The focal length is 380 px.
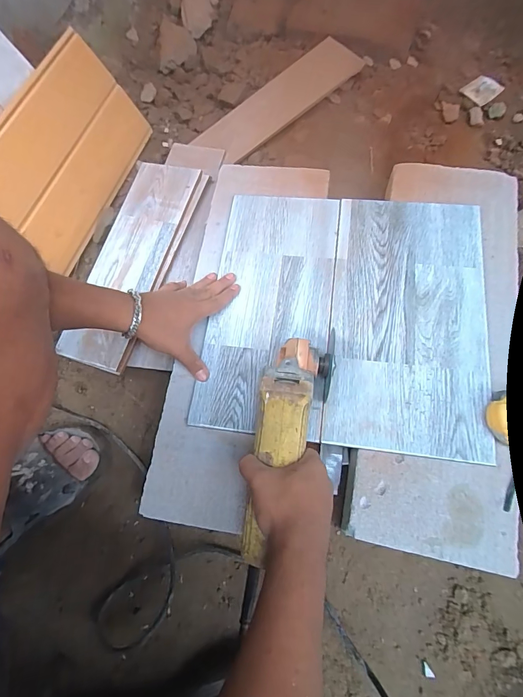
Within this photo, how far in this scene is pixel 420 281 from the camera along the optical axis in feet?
1.86

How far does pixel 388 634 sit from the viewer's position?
48.7cm

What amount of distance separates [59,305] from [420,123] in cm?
77.0

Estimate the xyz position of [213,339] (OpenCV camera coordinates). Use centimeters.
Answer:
(-7.1, -1.3, 56.0)

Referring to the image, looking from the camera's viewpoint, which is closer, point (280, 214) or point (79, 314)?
point (79, 314)

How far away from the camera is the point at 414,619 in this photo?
1.623ft

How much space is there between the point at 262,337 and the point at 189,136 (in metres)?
0.55

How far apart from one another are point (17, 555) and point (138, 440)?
0.700 ft

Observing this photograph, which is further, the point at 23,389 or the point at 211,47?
the point at 211,47

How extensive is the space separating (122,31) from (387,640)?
1.25 metres

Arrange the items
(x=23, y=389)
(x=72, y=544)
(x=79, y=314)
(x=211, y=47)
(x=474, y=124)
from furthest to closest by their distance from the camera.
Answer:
(x=211, y=47), (x=474, y=124), (x=72, y=544), (x=79, y=314), (x=23, y=389)

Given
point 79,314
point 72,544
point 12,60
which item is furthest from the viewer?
point 12,60

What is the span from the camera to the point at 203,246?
0.63 m

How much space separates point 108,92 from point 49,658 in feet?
2.99

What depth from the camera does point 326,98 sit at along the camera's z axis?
30.86 inches

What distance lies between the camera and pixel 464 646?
477 mm

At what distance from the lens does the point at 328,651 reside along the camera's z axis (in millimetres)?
482

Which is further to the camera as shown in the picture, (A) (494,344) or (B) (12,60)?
(B) (12,60)

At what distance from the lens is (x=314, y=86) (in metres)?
0.78

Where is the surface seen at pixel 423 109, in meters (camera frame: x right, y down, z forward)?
(0.335, -0.494, 0.782)

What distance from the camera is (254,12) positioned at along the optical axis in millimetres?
889

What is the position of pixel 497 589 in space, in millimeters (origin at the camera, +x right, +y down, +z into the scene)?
(312, 319, 499)

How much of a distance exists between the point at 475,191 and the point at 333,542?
0.59 m
